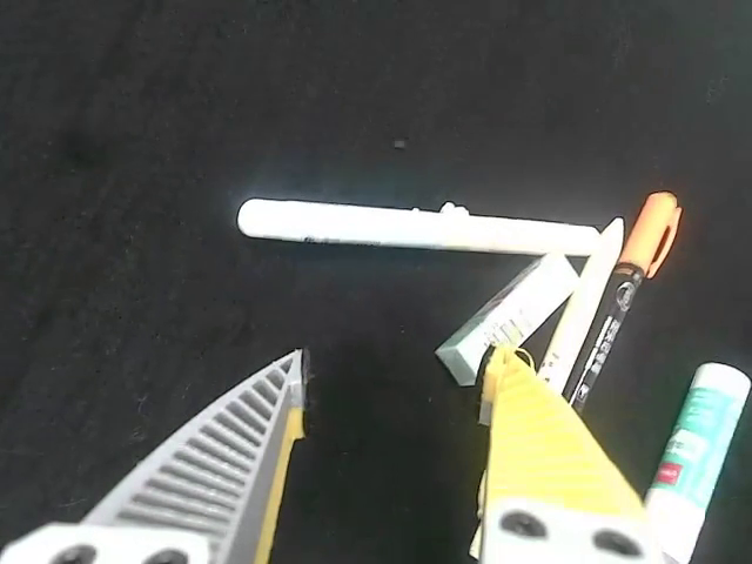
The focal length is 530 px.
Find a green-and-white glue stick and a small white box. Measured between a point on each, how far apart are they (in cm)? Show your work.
Green-and-white glue stick: pixel (677, 499), depth ≈ 19.6 cm
Small white box: pixel (518, 310), depth ≈ 18.4 cm
Offset in the image plane ≈ 9.4 cm
Depth offset = 19.6 − 18.4 = 1.2 cm
Total distance = √(offset in the image plane² + depth offset²) = √(9.4² + 1.2²) = 9.5 cm
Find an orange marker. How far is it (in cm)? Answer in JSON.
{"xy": [653, 232], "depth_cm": 21.3}
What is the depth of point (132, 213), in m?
0.165
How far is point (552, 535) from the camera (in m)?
0.072
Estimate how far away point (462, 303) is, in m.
0.193
